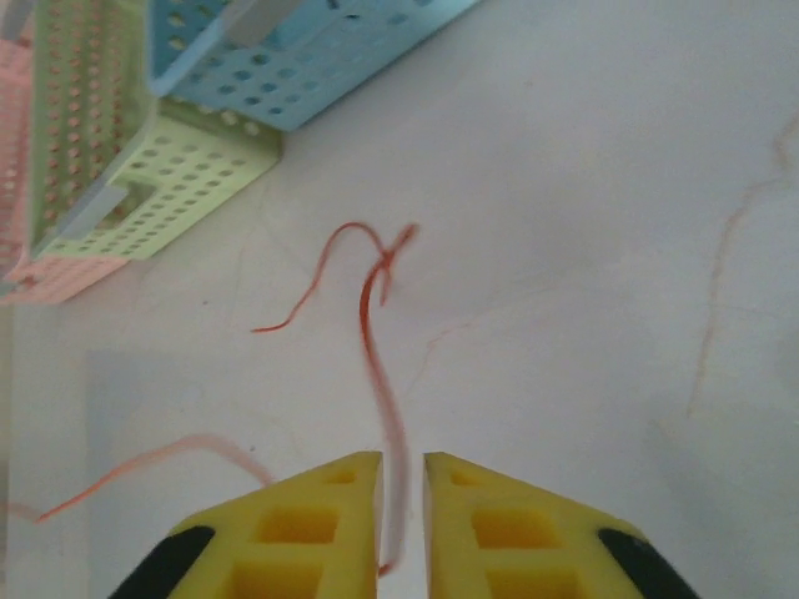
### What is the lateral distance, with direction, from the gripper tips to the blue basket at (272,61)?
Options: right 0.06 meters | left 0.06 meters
left 0.06 meters

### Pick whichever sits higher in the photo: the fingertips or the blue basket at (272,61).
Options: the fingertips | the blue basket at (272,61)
the blue basket at (272,61)

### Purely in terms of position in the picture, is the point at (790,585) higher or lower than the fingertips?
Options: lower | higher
lower

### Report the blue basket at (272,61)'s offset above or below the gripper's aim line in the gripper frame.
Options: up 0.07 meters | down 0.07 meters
up 0.07 meters

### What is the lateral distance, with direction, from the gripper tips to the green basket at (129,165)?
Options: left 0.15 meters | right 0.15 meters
left 0.15 meters

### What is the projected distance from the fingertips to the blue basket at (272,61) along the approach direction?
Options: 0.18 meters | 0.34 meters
0.18 meters

